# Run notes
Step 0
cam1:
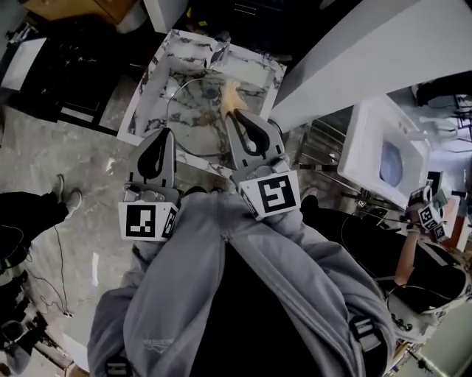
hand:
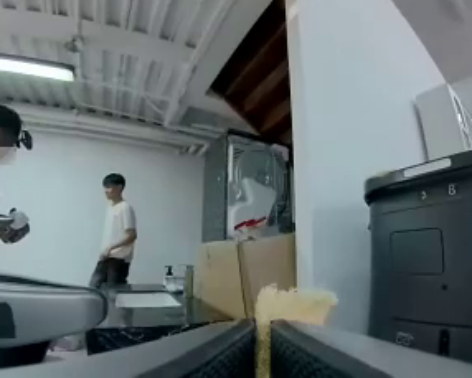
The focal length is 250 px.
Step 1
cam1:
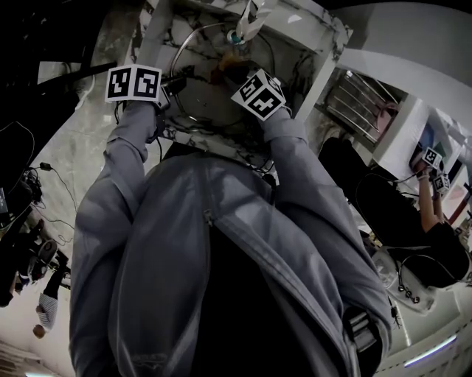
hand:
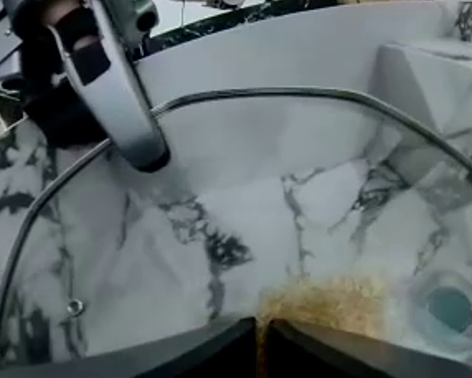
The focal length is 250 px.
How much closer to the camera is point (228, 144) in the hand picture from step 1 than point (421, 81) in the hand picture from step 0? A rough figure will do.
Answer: 5 ft
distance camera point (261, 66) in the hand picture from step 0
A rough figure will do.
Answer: 7 ft
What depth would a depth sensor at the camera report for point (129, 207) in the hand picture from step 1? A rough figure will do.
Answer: 1 ft
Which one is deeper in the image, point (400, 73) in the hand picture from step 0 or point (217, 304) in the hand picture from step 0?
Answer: point (400, 73) in the hand picture from step 0
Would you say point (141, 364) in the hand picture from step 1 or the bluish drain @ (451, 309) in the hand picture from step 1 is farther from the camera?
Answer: the bluish drain @ (451, 309) in the hand picture from step 1
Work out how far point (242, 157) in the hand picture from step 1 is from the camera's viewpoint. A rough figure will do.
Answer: 1 ft
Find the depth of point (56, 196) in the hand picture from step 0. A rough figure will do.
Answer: 10 ft
